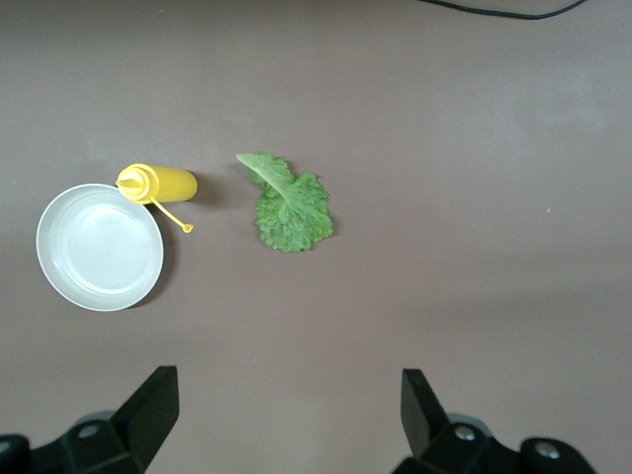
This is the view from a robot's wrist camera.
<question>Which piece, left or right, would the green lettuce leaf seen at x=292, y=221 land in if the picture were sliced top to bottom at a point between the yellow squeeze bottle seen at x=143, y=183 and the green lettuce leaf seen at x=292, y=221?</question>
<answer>right</answer>
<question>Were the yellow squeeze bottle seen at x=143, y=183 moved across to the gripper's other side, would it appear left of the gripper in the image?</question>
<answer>no</answer>
